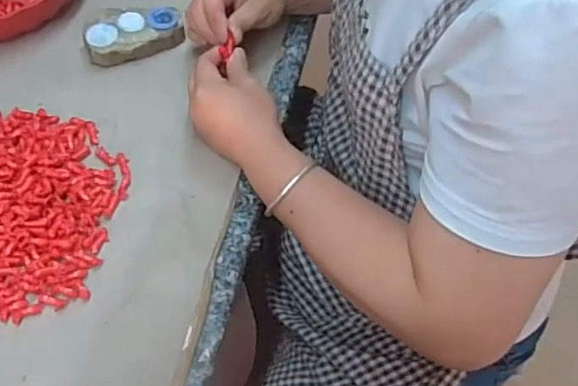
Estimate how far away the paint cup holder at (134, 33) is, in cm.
61.1
